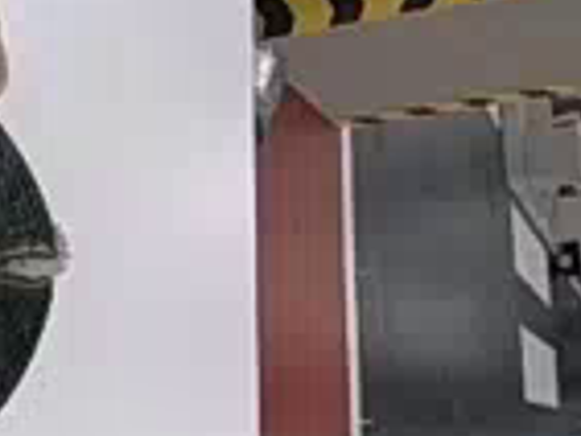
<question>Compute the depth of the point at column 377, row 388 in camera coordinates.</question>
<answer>324.2cm</answer>
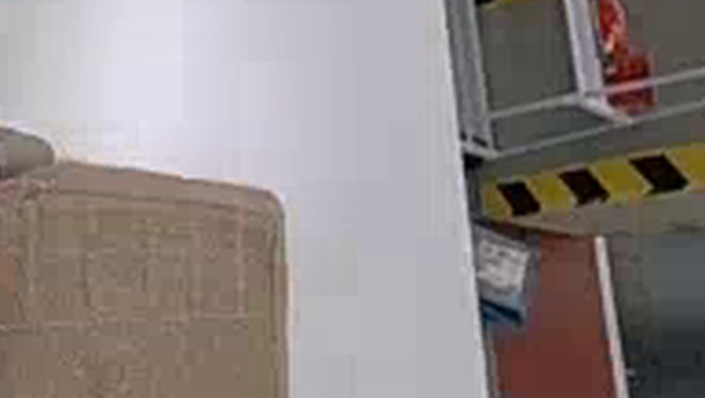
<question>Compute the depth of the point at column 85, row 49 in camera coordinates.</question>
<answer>35.9cm</answer>
